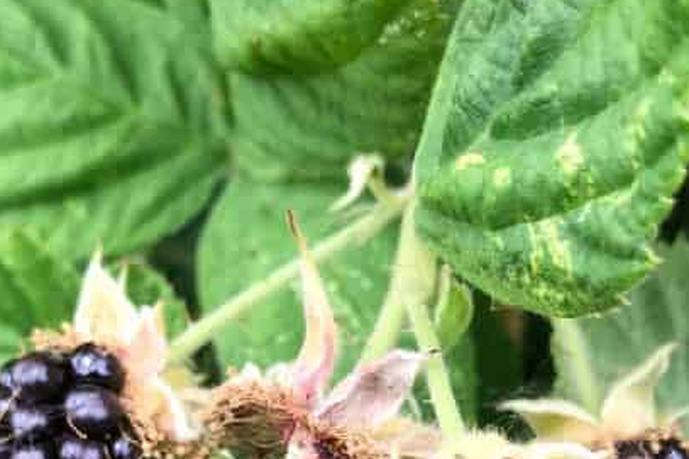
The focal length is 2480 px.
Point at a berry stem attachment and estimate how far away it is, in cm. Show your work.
Location: (286, 275)
Edge pixels: (168, 354), (408, 193)
Size in the image = sqrt((408 - 168)**2 + (354 - 193)**2) = 289 px
True size ~ 2.6 cm
Depth = focal length * true size / size in the image = 2480 * 2.6 / 289 = 22.3 cm
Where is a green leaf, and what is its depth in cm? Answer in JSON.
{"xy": [44, 105], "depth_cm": 25.8}
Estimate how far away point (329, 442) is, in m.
0.205
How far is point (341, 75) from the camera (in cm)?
23.6
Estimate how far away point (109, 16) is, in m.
0.262
